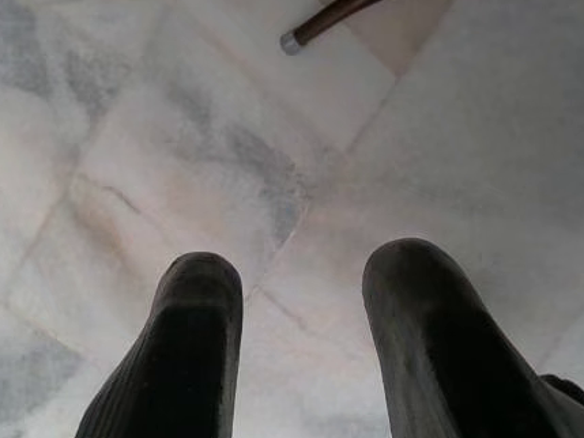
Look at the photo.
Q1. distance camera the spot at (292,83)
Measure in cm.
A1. 68.2 cm.

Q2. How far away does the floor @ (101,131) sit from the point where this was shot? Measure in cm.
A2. 70.4 cm.

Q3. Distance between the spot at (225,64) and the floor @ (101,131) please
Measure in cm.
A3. 18.0 cm.

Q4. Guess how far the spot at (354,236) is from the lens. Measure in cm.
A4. 66.3 cm.

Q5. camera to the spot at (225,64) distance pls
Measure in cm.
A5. 69.1 cm.

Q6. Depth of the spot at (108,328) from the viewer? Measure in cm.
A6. 69.2 cm.

